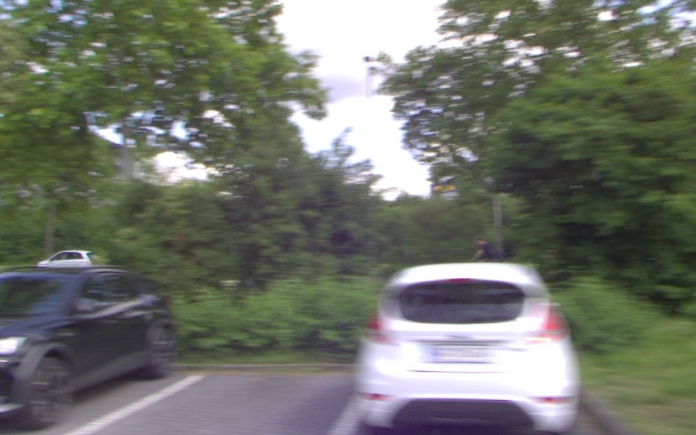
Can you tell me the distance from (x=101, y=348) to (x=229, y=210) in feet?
27.9

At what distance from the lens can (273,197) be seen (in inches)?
582

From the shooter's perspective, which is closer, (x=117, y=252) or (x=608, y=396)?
(x=608, y=396)

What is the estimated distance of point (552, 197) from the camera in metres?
14.0

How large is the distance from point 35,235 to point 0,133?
4156cm

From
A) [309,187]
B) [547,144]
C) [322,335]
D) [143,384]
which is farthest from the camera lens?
[309,187]

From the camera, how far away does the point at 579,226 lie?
14783 mm

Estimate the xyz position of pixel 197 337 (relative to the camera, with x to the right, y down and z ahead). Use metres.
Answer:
(-2.30, 1.76, 9.89)

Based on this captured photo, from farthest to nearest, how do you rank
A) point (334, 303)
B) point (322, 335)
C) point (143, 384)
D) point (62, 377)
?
point (334, 303)
point (322, 335)
point (143, 384)
point (62, 377)

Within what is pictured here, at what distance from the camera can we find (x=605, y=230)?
12.1 m

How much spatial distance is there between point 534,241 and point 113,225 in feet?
31.4

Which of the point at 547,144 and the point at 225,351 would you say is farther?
the point at 547,144

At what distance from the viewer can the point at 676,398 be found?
6.13 metres

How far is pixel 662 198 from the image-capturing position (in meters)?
11.7

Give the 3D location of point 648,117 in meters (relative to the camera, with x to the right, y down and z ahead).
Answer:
(5.70, -1.81, 12.61)

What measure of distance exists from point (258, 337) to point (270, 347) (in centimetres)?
29

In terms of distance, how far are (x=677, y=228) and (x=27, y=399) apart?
10765 mm

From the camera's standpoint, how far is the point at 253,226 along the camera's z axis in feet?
47.8

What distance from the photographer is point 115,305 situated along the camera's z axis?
7897 mm

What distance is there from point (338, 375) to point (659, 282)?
8527 mm

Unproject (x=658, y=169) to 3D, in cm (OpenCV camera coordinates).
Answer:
(565, -84, 1203)

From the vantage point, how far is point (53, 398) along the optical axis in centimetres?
637

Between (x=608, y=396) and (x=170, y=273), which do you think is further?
(x=170, y=273)
